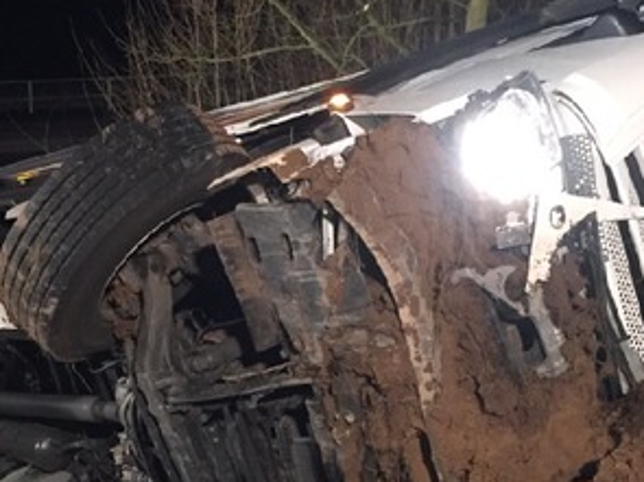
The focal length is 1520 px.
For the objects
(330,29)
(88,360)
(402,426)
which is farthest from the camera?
(330,29)

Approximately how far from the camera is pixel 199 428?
168 inches

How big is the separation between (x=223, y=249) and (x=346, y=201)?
1.53ft

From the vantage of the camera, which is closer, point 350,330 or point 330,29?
point 350,330

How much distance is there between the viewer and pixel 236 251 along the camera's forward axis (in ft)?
13.9

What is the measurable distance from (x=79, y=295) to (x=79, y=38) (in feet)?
37.2

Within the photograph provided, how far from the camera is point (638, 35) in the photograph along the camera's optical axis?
4.79 meters

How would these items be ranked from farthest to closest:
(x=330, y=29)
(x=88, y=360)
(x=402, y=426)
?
(x=330, y=29), (x=88, y=360), (x=402, y=426)

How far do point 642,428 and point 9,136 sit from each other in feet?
93.7

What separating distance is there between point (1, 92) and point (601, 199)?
120 feet

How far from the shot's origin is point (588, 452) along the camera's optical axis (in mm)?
4031

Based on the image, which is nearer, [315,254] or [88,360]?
[315,254]

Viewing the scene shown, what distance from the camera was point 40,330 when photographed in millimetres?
4338

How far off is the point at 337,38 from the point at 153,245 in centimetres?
687

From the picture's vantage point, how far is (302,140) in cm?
424

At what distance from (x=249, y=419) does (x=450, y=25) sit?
6802 millimetres

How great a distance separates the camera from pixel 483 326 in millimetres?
4030

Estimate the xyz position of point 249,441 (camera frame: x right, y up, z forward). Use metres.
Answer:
(-0.20, -0.57, 4.29)

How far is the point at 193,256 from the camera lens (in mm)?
4371

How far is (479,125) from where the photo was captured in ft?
13.6

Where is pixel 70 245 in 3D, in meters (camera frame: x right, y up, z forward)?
(-0.70, -0.01, 4.24)

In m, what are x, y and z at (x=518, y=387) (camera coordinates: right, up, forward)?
(0.51, -0.38, 4.00)

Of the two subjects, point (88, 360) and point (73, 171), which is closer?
point (73, 171)
